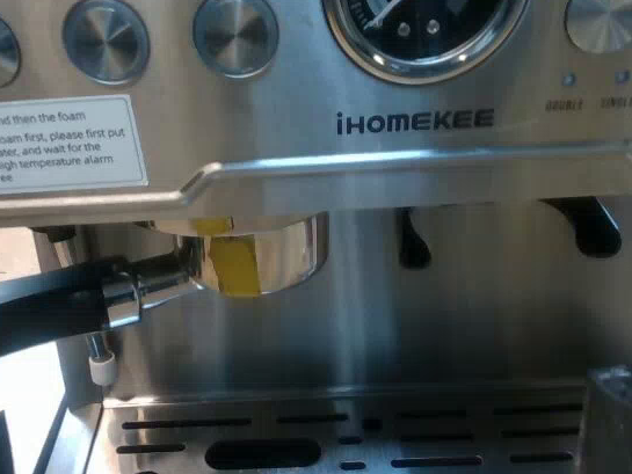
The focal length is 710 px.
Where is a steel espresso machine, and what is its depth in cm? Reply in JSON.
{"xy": [197, 144], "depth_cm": 18.1}
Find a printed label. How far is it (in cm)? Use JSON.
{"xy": [74, 143], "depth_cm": 18.0}
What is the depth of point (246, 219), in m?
0.212
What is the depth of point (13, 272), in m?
0.592
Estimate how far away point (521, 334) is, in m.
0.359
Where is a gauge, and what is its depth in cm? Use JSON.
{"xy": [408, 38], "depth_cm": 17.0}
